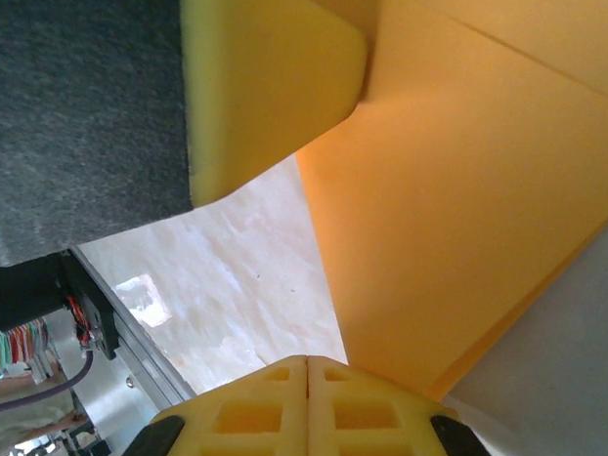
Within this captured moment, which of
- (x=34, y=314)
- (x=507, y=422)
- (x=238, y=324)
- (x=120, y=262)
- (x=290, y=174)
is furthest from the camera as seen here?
(x=34, y=314)

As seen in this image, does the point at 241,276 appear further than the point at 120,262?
No

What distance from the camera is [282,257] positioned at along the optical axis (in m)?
0.12

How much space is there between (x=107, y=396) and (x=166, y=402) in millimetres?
253

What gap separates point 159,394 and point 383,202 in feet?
0.90

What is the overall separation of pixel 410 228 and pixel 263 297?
75 millimetres

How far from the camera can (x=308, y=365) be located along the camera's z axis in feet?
0.27

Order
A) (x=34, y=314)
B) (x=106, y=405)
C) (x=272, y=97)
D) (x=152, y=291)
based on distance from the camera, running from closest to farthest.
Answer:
(x=272, y=97) < (x=152, y=291) < (x=34, y=314) < (x=106, y=405)

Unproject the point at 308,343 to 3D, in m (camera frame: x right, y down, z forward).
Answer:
(0.001, 0.036, 0.121)

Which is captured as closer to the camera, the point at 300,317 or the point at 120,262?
the point at 300,317

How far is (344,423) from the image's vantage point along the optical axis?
0.236ft

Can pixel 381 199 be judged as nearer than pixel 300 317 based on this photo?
Yes

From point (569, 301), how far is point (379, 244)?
32mm

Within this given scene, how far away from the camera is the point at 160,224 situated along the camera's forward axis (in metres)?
0.17

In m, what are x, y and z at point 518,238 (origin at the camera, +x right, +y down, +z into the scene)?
(0.036, 0.002, 0.064)

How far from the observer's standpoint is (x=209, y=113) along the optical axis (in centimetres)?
5.2

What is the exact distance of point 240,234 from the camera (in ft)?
0.42

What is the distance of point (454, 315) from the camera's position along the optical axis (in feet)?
0.23

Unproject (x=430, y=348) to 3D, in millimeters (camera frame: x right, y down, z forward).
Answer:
(25, 23, 74)

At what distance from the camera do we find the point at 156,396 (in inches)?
11.29

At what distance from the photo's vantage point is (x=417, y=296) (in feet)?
0.23

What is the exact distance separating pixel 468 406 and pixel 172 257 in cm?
13.5

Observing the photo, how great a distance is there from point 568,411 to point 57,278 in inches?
15.00
